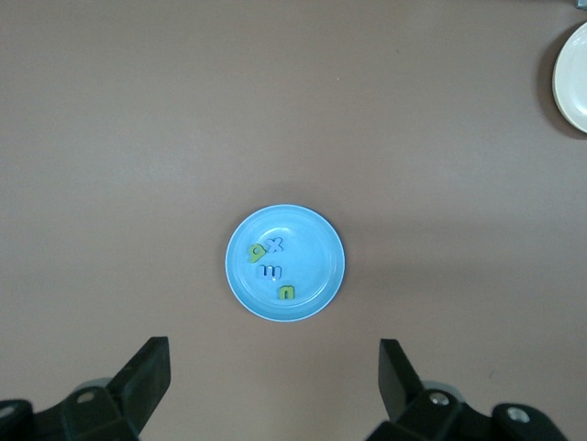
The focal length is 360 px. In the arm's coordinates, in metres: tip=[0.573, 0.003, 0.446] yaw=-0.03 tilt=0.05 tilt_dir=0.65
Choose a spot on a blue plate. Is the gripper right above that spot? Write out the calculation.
Blue plate: pixel (284, 253)
Spot straight below the gripper: (281, 245)
Offset right in the picture ~ 0.005 m
Offset up in the picture ~ -0.013 m
Picture right, in the arm's axes = (cos(yaw), sin(yaw)) = (cos(-0.03), sin(-0.03)) = (1.000, -0.030)
Picture up, in the arm's axes = (-sin(yaw), cos(yaw)) = (0.030, 1.000)
Move = offset right * picture right + offset up * picture up = 0.005 * (1.000, -0.030) + (-0.013) * (0.030, 1.000) = (0.005, -0.013) m
Goal = tip + move = (0.573, 0.003) + (0.005, -0.013) = (0.578, -0.010) m
Distance to move = sqrt(0.005**2 + (-0.013)**2) = 0.014 m
Lined up (within 0.02 m)? 0.014 < 0.02, so yes
